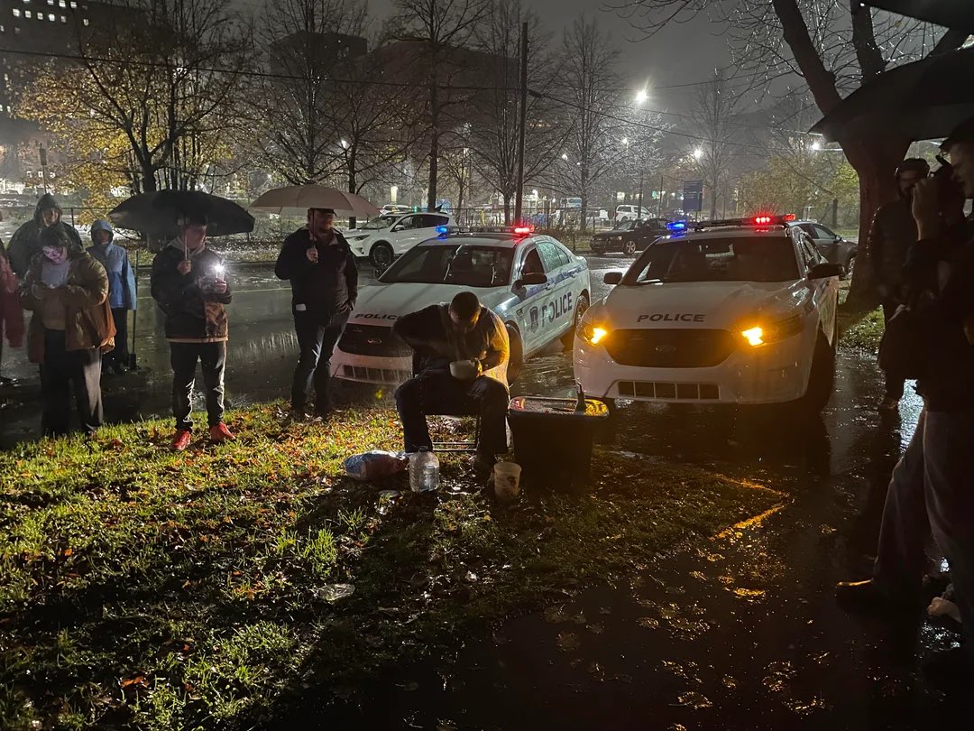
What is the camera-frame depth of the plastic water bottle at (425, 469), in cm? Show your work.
Edge pixels: (423, 450), (423, 492)
Real size parallel to the image plane ≈ 29.2 cm
Size in pixels = 492 - 450 = 42 px
Focal length ≈ 700 px
Distance from the camera = focal length × real size / size in pixels = 700 × 29.2 / 42 = 486.7 cm
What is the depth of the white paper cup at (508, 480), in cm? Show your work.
Edge pixels: (506, 460), (506, 499)
Real size parallel to the image plane ≈ 25.7 cm
Size in pixels = 499 - 460 = 39 px
Distance from the camera = focal length × real size / size in pixels = 700 × 25.7 / 39 = 461.3 cm
